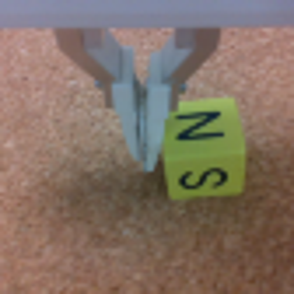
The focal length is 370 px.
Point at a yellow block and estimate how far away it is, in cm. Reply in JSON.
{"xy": [204, 152], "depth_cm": 15.6}
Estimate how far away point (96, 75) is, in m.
0.136
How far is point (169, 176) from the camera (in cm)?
16.7
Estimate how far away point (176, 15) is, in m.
0.088
